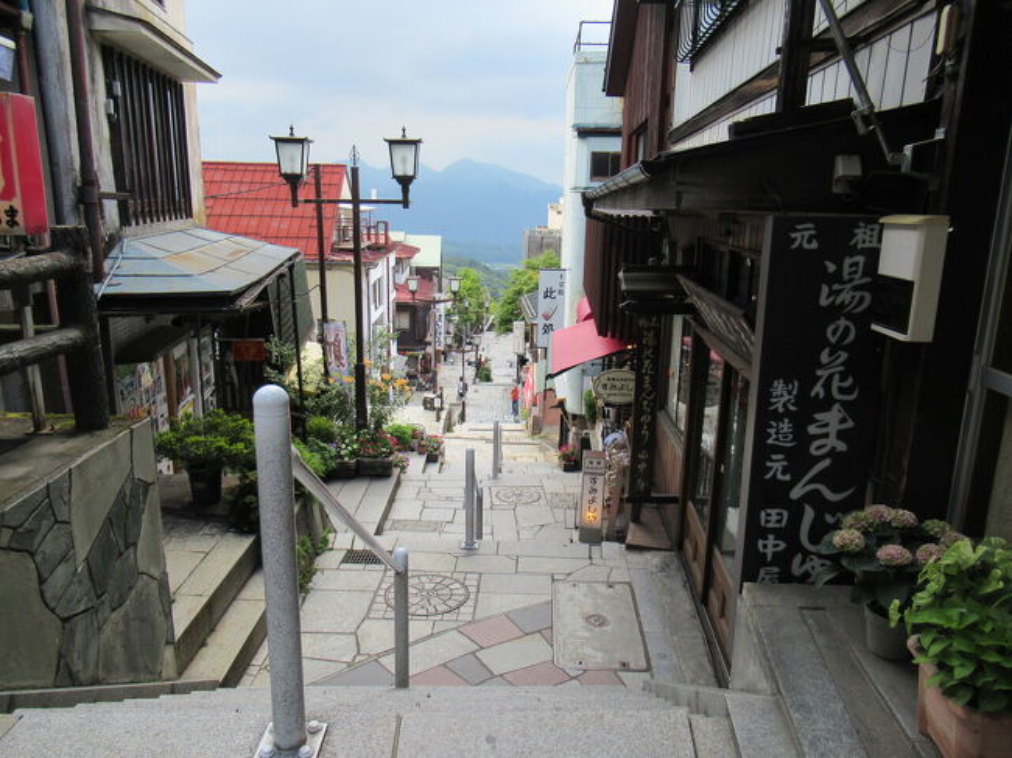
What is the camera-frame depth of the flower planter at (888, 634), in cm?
347.3
